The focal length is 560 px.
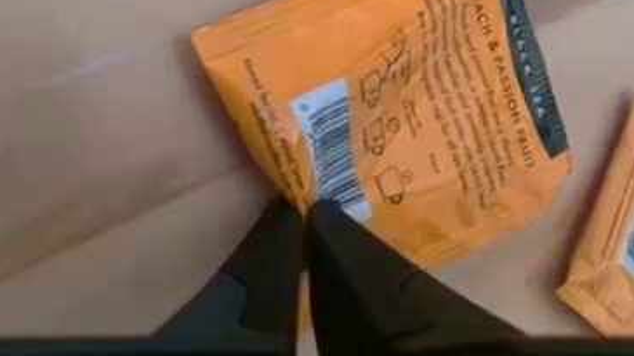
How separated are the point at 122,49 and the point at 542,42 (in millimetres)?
92

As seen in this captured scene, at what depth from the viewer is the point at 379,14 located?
0.100 meters

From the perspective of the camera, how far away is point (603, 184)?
0.472 ft

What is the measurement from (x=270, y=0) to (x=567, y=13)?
0.247 ft

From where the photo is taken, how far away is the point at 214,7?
8.9 cm

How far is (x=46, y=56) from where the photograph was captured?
0.077 meters

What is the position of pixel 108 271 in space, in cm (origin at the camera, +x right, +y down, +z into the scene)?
(-3.2, 1.5, 8.5)

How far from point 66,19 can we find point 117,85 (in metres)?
0.012

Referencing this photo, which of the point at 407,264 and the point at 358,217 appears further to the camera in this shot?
the point at 358,217

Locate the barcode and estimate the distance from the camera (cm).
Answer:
[332,145], 10.0 cm

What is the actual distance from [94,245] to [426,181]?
6.3 cm

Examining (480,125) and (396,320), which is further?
(480,125)

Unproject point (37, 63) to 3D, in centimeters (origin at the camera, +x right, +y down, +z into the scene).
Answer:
(-4.1, -1.7, 7.6)

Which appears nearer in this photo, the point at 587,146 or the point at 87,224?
the point at 87,224

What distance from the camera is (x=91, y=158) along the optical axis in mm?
82

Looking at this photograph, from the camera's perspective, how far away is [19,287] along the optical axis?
0.079 metres

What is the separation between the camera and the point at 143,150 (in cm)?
8.6

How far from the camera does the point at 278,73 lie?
0.093 metres
